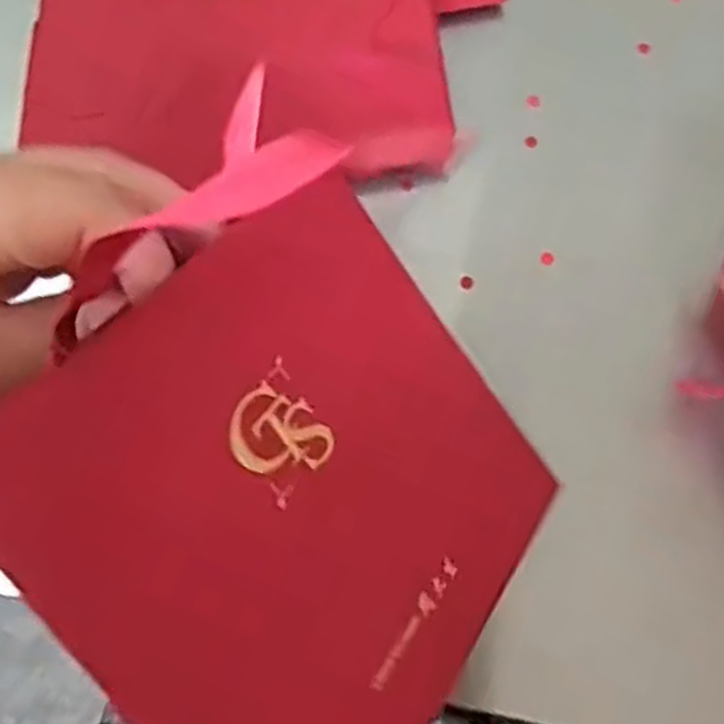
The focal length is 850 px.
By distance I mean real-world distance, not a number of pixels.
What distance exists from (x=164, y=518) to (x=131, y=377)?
0.04 metres

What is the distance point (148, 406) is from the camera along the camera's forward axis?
0.693ft

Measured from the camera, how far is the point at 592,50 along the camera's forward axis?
32.5 centimetres

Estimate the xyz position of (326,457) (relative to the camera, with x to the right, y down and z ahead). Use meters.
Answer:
(-0.010, 0.025, 0.242)

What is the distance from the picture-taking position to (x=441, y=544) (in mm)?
261

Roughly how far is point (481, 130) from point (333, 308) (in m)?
0.12

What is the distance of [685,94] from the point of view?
1.064 feet

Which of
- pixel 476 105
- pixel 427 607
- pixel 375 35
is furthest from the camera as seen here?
pixel 476 105

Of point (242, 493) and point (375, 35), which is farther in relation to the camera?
point (375, 35)

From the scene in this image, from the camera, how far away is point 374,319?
260 millimetres

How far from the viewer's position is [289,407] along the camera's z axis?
23.6 cm

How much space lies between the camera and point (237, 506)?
0.23 meters

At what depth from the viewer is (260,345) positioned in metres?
0.23

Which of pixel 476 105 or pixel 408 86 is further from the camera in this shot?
pixel 476 105

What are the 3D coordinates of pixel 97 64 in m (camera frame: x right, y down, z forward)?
(-0.100, -0.113, 0.304)

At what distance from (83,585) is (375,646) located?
81 mm

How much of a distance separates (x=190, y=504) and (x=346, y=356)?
0.203 ft

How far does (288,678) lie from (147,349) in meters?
0.09

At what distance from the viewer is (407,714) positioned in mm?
244

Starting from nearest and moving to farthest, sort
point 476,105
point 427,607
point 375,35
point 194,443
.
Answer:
point 194,443 → point 427,607 → point 375,35 → point 476,105

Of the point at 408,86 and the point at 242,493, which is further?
the point at 408,86

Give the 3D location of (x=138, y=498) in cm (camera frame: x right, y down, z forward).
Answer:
(-5.4, 3.1, 21.2)

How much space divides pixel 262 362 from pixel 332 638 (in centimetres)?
7.5
